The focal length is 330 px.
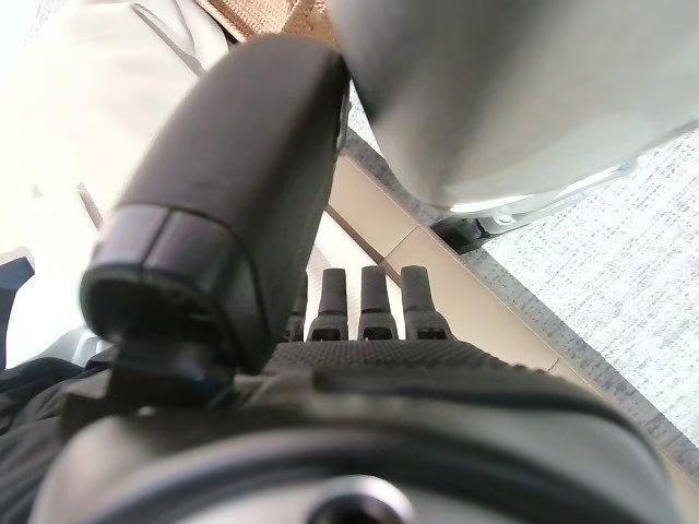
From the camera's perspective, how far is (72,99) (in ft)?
1.42

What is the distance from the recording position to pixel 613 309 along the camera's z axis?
21.51 inches

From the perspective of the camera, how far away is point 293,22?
60.9cm

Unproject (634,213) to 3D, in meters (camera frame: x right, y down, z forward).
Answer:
(0.498, -0.075, 0.526)

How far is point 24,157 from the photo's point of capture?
42.2cm

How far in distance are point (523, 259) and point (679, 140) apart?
284 millimetres

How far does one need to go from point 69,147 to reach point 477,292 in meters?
0.60

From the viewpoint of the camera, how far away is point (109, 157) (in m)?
0.41

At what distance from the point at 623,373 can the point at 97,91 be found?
913 mm

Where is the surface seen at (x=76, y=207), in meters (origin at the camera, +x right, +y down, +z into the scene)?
(-0.286, -0.061, 0.384)

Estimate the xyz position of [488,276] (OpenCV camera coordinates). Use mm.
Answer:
(301, 30, 602)

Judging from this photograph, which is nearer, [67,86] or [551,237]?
[67,86]

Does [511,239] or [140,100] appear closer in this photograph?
[140,100]

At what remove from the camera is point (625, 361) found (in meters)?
0.55

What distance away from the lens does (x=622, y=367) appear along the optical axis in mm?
550

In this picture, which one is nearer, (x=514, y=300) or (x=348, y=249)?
(x=348, y=249)

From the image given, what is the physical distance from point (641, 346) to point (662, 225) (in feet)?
0.65

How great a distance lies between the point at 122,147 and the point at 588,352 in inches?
30.68

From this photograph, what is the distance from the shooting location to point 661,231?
0.52 metres

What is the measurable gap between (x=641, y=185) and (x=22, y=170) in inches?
35.26

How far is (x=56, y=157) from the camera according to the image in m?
0.41
